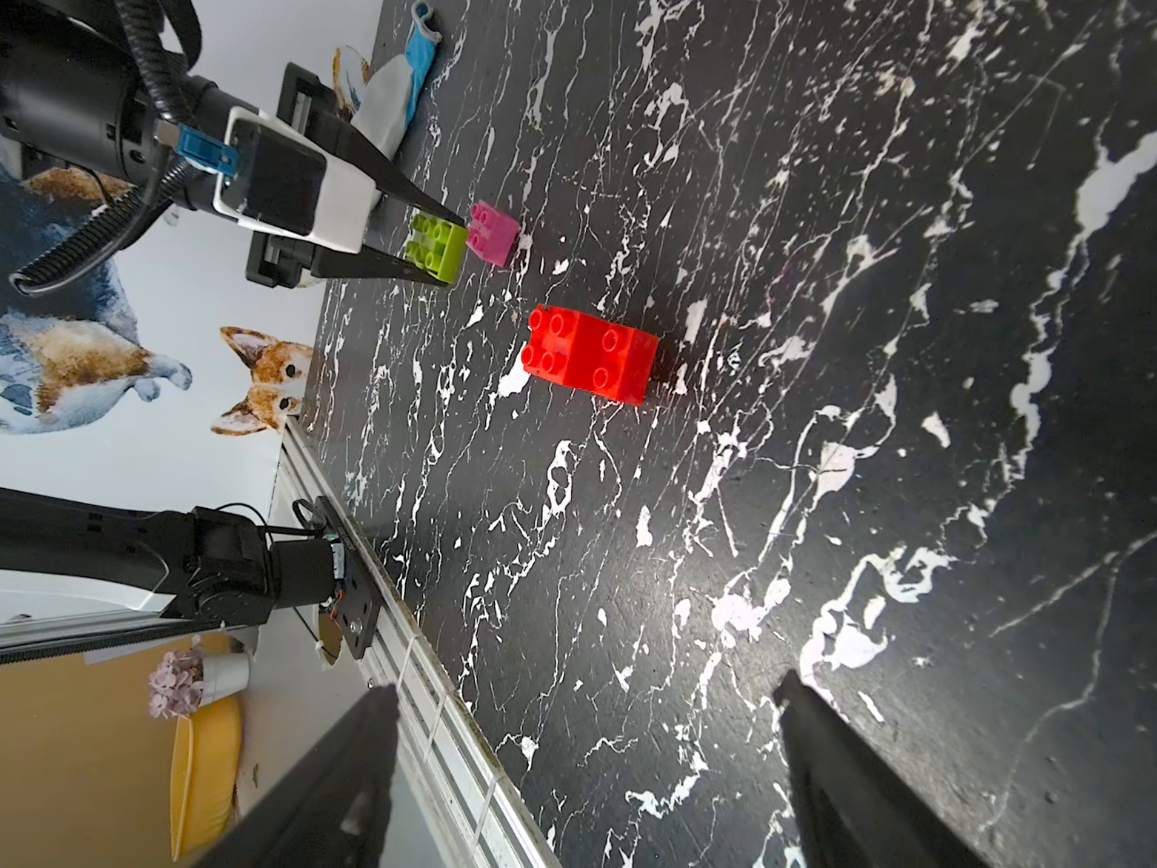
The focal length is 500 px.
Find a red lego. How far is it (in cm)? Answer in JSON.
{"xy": [589, 354], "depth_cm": 22.8}
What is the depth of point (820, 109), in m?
0.21
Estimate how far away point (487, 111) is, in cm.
40.6
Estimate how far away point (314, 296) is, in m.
0.71
